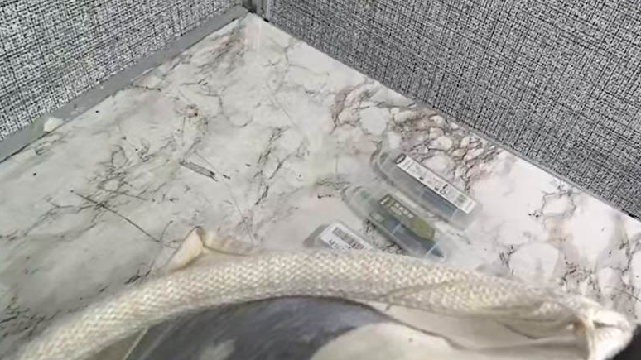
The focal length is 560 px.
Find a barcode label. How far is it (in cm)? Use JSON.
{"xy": [408, 163], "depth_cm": 68.2}
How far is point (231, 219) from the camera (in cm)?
56.4
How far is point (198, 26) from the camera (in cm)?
75.6
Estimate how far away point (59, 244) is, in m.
0.495
